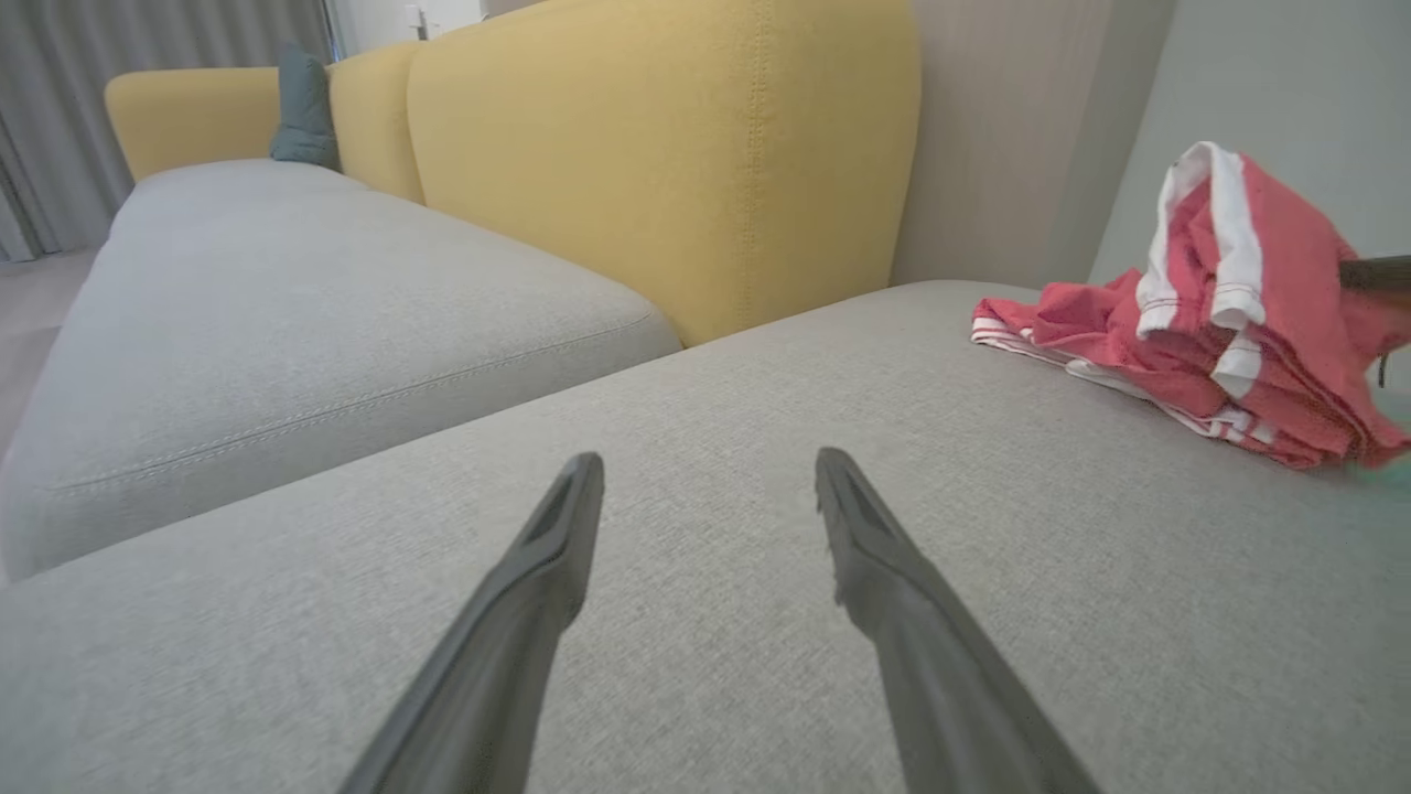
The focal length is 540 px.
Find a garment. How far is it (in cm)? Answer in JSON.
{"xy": [1302, 298], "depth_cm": 23.9}
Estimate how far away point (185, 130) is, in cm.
183.0
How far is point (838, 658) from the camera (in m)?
0.164
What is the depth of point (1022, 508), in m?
0.226
